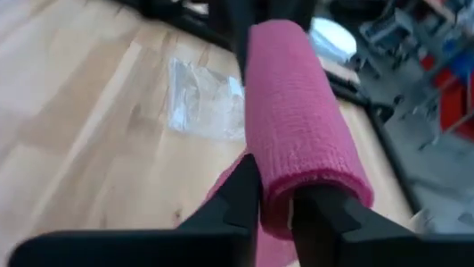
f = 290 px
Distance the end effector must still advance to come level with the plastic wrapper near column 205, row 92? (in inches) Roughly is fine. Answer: 14
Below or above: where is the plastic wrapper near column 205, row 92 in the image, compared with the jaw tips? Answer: Above.
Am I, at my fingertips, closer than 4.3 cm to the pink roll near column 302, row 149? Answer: Yes.
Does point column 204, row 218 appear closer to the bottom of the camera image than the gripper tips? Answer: Yes.
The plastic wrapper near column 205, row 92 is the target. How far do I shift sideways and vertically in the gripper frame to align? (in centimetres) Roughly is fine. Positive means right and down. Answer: (-8, 7)
